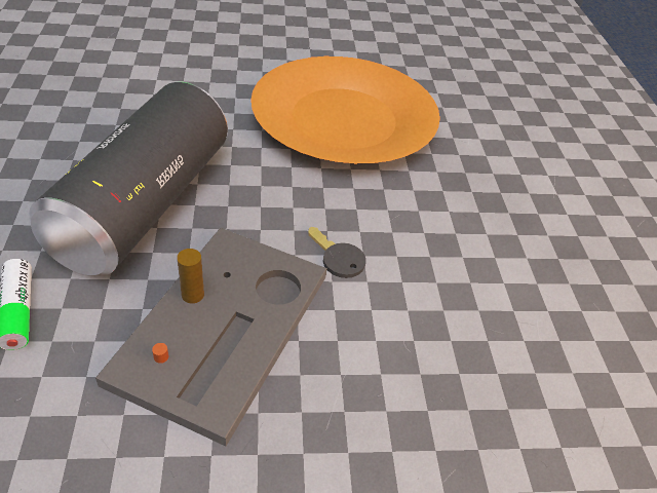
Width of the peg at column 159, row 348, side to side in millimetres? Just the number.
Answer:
7
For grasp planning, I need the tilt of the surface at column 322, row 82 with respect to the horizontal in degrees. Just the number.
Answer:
29
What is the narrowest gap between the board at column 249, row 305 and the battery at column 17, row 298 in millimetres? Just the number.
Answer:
43
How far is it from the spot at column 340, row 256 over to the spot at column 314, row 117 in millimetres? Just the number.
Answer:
143
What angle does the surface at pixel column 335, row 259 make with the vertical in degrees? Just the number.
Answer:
90
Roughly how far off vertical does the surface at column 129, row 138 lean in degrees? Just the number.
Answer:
89
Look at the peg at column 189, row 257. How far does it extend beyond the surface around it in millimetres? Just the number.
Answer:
30
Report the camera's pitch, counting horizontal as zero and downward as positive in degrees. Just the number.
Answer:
46
